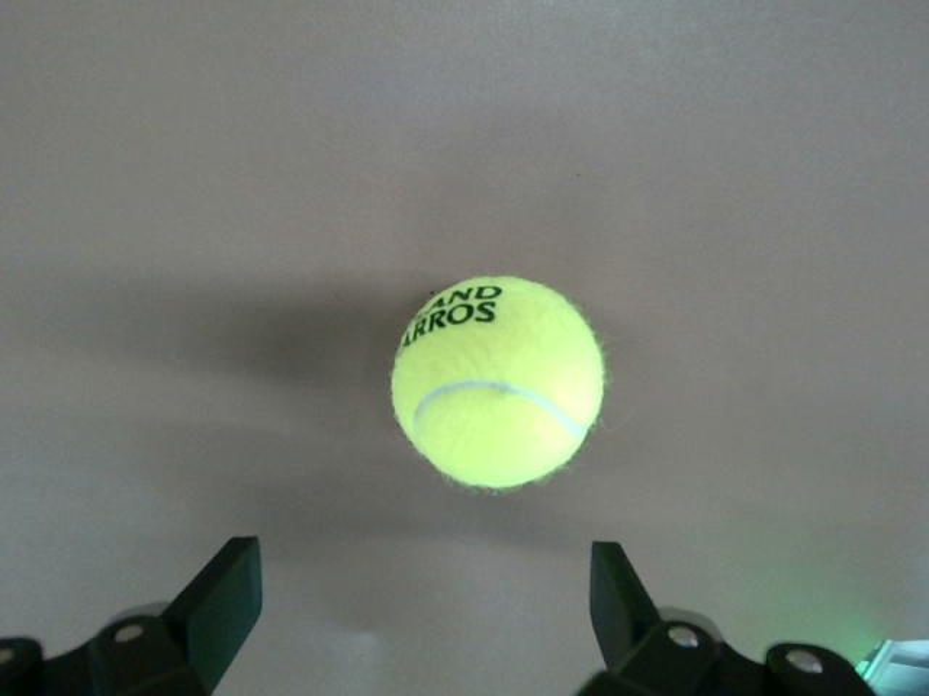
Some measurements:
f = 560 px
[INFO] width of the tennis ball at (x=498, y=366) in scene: 63 millimeters.
